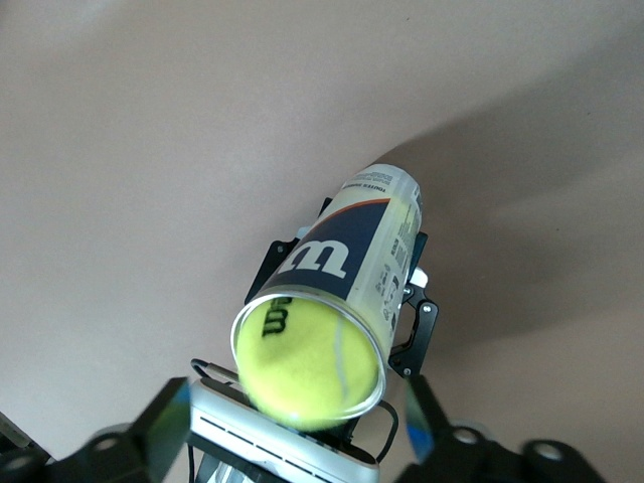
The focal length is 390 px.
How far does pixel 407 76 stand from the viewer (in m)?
0.298

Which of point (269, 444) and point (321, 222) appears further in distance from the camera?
point (321, 222)

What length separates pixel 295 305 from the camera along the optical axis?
0.169 metres

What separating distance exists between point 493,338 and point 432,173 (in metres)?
0.182

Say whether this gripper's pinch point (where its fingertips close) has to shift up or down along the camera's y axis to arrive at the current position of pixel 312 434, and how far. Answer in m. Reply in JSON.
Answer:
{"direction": "down", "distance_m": 0.040}

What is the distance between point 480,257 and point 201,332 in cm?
38.4

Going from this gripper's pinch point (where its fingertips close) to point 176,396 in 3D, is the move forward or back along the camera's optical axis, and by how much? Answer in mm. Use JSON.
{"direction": "back", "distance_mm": 29}

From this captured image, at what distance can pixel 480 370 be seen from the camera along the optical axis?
41.0 centimetres

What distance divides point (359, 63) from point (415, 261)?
0.529ft

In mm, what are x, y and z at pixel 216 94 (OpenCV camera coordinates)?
(-100, -138, 360)

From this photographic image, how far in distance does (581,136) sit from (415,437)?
0.253 m

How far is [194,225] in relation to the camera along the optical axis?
1.477 ft

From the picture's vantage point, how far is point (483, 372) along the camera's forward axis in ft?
1.348

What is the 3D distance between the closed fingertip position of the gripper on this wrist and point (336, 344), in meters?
0.023

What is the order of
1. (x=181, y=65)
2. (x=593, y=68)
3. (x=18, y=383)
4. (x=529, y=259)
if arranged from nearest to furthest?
(x=593, y=68)
(x=529, y=259)
(x=181, y=65)
(x=18, y=383)

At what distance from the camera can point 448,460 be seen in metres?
0.096

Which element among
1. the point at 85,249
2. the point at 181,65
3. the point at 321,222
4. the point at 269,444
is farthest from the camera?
the point at 85,249

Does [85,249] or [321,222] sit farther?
[85,249]

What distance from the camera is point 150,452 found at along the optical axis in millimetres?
115

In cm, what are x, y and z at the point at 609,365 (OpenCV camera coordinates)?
(26.2, 11.3, 35.5)

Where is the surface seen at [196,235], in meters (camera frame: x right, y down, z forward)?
(-0.150, -0.008, 0.456)

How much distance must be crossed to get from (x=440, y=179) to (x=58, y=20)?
1.305 ft

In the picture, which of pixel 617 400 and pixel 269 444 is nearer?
pixel 269 444

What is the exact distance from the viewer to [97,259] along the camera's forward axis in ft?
1.787

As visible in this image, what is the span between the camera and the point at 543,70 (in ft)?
0.871

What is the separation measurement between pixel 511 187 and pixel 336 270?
0.669 ft

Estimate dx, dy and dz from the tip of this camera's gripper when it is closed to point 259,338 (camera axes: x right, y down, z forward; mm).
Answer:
(-18, -18, 8)
